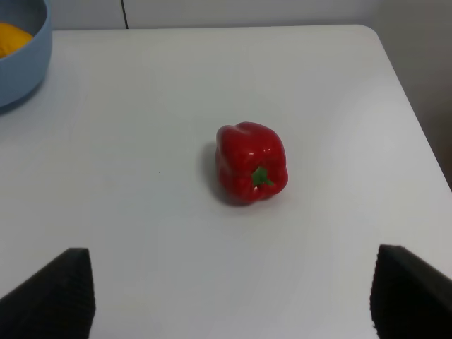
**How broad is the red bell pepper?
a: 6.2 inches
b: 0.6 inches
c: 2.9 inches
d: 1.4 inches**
c: 2.9 inches

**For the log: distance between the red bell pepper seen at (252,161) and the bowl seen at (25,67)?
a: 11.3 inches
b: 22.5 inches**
a: 11.3 inches

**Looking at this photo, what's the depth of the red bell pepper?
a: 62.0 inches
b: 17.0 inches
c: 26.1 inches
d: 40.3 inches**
b: 17.0 inches

